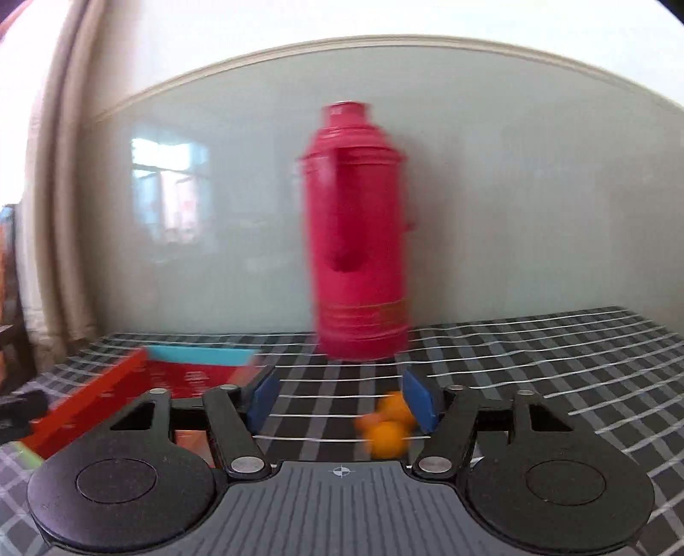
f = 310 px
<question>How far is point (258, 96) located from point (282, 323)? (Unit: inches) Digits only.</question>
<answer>16.9</answer>
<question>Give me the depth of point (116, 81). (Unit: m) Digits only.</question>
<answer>0.504</answer>
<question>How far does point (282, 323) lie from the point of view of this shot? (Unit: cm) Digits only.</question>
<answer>57.6</answer>
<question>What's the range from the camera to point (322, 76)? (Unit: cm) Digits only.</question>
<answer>48.1</answer>
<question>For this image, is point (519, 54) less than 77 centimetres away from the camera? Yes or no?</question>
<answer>Yes.</answer>
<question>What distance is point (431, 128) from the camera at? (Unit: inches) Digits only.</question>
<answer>19.1</answer>
